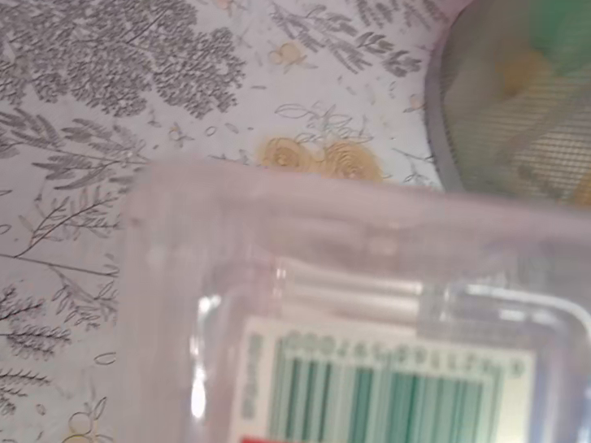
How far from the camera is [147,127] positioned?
0.298 metres

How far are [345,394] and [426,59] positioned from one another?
1.215 feet

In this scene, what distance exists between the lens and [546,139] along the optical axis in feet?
0.938

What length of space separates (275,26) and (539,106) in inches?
6.34

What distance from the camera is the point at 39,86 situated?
0.285 metres

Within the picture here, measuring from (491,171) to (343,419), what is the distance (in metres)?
0.298

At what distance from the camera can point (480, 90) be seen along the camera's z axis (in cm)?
32.4

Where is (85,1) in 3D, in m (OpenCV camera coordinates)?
(-0.107, -0.102, 0.310)

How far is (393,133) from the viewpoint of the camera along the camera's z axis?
0.359m

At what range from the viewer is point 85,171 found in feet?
0.913

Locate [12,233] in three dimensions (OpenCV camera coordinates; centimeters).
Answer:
(-12.6, 0.8, 25.6)

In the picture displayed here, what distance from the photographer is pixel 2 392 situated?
0.231 m

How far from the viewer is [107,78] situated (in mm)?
299

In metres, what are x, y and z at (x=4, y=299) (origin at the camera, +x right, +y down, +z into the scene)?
(-0.127, 0.034, 0.245)

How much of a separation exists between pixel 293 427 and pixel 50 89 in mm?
274

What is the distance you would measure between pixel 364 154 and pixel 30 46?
184 mm

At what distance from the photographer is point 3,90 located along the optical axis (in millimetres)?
277
